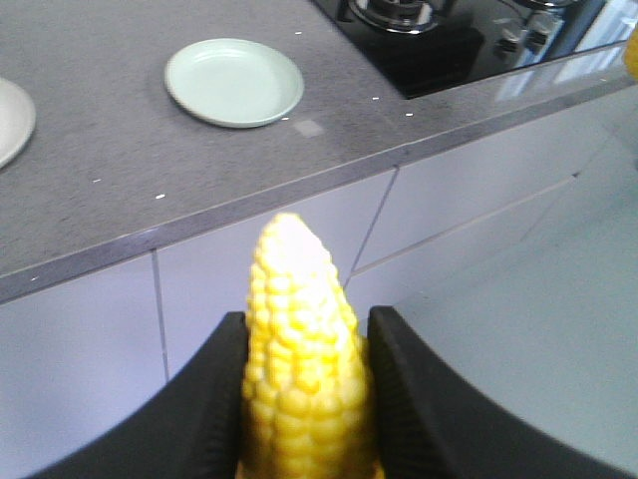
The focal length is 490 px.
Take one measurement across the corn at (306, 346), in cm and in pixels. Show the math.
True size ~ 2.3 cm
Edge pixels: (249, 346), (366, 346)
Size in pixels = 366 - 249 = 117 px
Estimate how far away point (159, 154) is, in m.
0.65
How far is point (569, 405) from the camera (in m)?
1.46
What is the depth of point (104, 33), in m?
0.79
